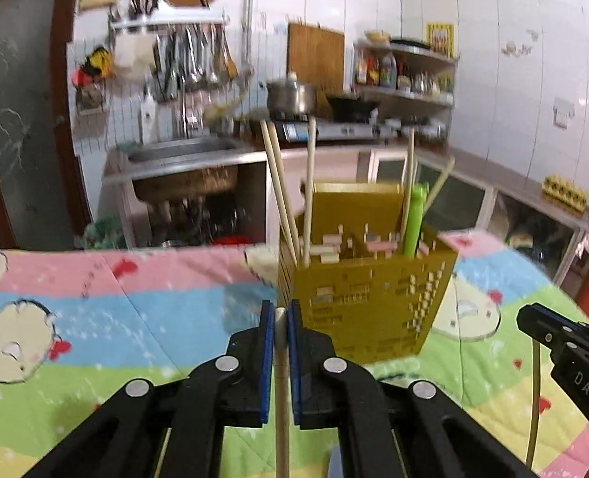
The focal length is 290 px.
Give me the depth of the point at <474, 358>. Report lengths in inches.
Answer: 10.3 in.
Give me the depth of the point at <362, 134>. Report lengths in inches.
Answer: 53.7 in.
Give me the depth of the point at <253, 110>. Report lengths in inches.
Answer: 58.6 in.
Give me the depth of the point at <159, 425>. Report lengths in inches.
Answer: 1.9 in.
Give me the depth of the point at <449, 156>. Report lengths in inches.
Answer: 55.9 in.
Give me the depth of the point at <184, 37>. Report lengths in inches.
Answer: 41.7 in.
